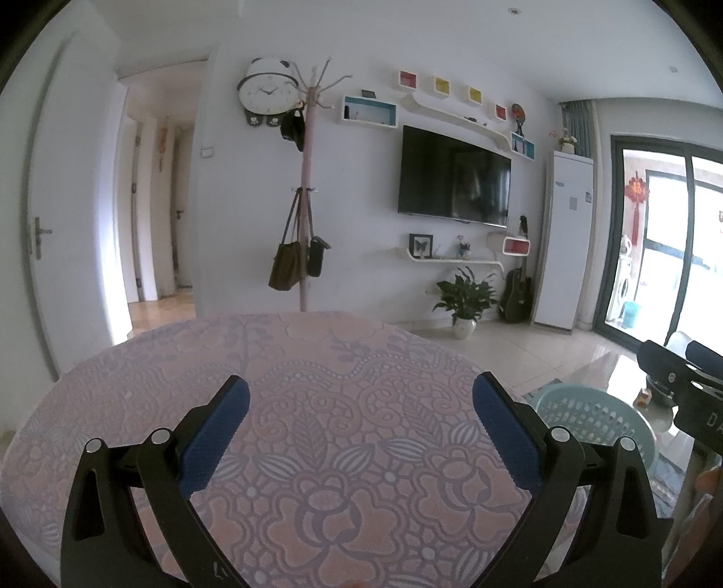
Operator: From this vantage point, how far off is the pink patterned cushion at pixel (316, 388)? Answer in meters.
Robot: Around 0.268 meters.
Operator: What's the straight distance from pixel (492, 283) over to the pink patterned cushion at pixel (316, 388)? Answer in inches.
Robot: Looks like 90.7 inches.
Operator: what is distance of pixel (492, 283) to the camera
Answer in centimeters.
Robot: That's 222.4 centimeters.
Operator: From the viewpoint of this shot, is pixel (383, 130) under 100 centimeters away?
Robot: no
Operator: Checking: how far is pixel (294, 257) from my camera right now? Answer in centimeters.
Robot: Roughly 141.3 centimeters.
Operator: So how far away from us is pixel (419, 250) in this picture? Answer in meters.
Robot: Close to 1.910 meters.
